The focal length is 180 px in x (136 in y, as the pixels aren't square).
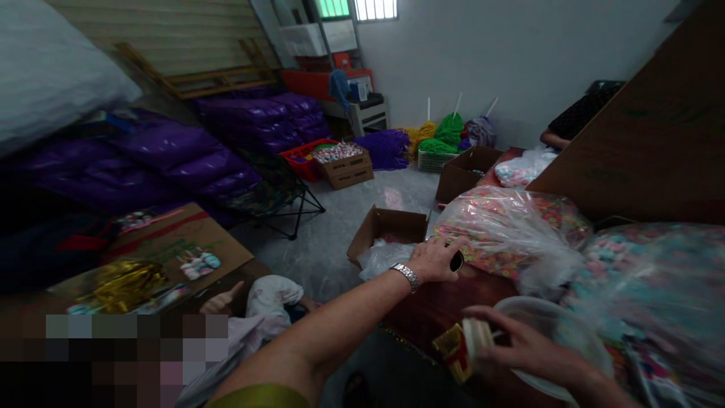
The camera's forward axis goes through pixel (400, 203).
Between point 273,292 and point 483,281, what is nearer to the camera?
point 483,281

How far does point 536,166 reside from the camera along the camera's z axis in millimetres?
691

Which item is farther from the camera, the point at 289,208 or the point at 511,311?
the point at 289,208

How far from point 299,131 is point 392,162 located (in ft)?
3.174

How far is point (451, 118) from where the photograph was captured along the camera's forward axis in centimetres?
166.6

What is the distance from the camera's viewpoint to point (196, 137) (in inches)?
41.02

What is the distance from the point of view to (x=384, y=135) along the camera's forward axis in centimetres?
191.0

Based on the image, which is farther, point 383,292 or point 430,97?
point 430,97

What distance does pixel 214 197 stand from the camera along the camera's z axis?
1110mm

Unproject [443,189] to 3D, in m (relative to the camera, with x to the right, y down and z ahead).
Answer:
(0.339, -0.150, 1.426)

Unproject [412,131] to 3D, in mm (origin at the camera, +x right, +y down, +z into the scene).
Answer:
(135, -1105, 2091)

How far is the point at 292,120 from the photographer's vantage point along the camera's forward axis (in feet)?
5.429

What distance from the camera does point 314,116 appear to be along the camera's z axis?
5.881 feet

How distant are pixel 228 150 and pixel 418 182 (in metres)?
1.418

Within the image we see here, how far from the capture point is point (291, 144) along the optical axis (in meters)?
1.719

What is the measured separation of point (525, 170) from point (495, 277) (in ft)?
1.783

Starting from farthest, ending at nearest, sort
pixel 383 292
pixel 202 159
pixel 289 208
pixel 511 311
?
1. pixel 289 208
2. pixel 202 159
3. pixel 511 311
4. pixel 383 292

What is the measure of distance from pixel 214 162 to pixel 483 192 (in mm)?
1459

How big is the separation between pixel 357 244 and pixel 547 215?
2.540 ft

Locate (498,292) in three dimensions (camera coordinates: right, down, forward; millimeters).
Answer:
(233, 281, 434)

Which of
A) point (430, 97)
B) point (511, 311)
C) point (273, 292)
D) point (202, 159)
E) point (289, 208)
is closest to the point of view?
point (511, 311)

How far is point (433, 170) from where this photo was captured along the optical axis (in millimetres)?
1886

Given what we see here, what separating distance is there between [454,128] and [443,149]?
0.976 ft
